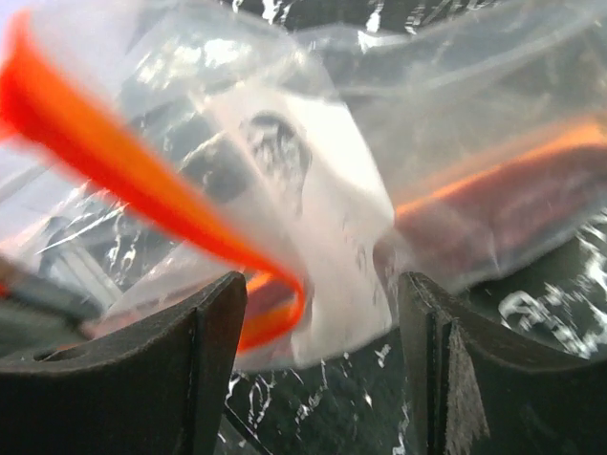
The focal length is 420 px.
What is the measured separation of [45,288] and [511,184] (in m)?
0.233

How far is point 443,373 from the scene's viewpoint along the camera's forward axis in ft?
0.270

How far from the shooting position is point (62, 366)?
0.215 ft

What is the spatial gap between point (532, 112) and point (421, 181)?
0.260ft

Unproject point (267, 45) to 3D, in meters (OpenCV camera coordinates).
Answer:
(-0.032, -0.166, 0.383)

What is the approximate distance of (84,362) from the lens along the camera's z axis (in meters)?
0.071

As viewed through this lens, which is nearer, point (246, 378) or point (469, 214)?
point (469, 214)

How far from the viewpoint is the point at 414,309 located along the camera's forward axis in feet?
0.363

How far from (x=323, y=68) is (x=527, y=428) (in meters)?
0.333

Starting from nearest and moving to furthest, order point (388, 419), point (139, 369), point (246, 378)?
point (139, 369) < point (388, 419) < point (246, 378)

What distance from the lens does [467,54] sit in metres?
0.264

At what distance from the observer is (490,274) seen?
241mm

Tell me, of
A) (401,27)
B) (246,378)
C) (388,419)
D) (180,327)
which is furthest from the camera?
(246,378)

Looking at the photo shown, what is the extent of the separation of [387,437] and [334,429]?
0.150 ft

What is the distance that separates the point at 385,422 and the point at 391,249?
0.120 meters

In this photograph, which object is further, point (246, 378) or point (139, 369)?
point (246, 378)

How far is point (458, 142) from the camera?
0.860 feet

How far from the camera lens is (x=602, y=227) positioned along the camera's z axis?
205mm

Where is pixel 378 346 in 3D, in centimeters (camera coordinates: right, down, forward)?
(5.3, 8.4, 28.7)

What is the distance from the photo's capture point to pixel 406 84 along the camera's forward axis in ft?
0.956

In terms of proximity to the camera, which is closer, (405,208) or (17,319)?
(17,319)

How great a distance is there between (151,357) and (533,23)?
0.274 m

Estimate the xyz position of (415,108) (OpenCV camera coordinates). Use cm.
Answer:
(7.9, -8.3, 28.5)
